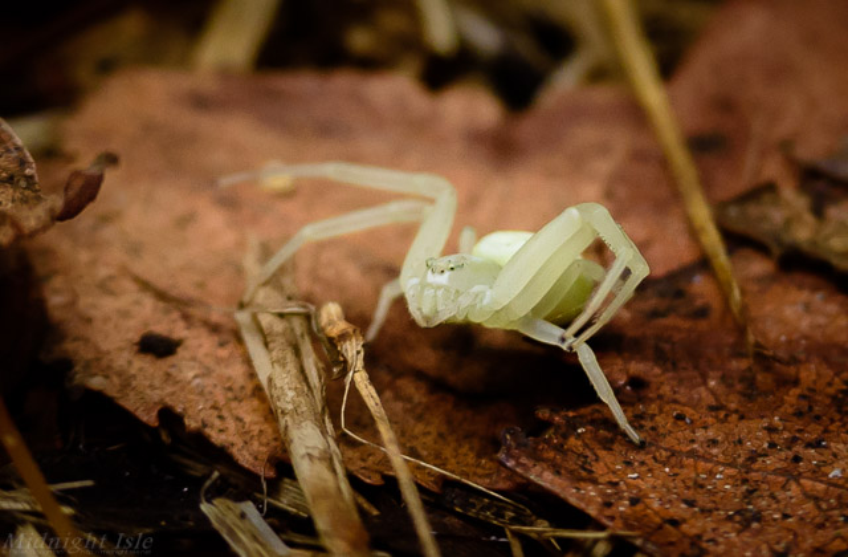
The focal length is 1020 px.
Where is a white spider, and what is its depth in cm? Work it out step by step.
Pixel: (484, 265)
Edges: (221, 182), (619, 305)
Size in the image = sqrt((619 - 221)**2 + (305 - 182)**2) = 417 px
Actual size ~ 1.5 cm
Depth = focal length * actual size / size in the image = 1020 * 1.5 / 417 = 3.7 cm
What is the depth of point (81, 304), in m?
0.038
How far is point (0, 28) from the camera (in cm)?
5.6
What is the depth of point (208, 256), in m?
0.042
